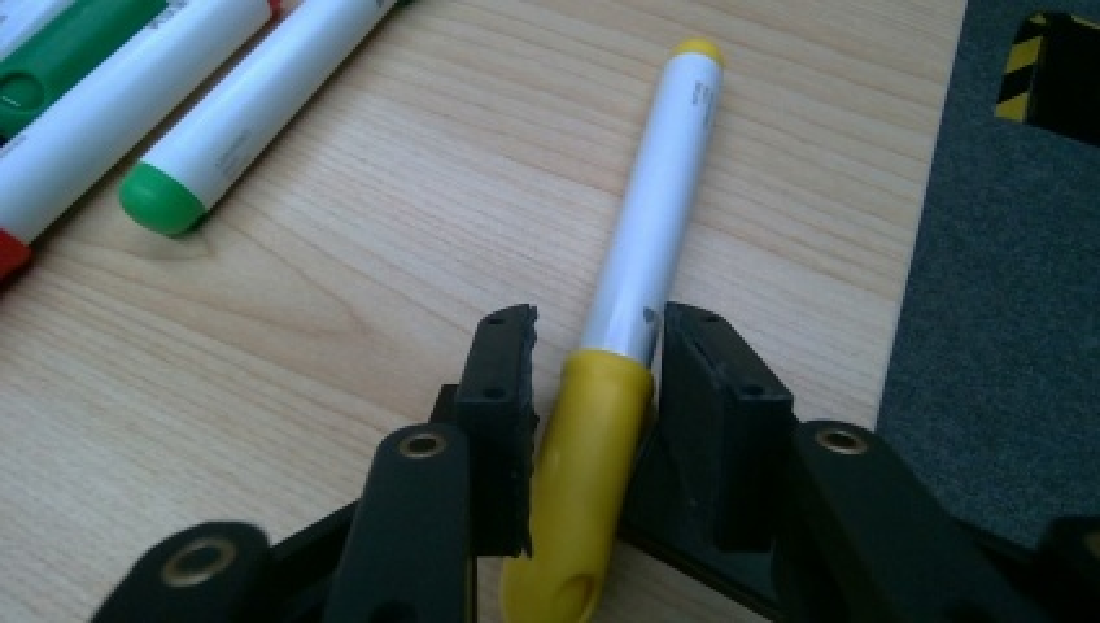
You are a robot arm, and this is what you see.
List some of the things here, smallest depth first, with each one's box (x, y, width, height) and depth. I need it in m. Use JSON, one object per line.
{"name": "green marker", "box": [119, 0, 278, 236], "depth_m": 0.117}
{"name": "red marker", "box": [0, 0, 278, 280], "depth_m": 0.123}

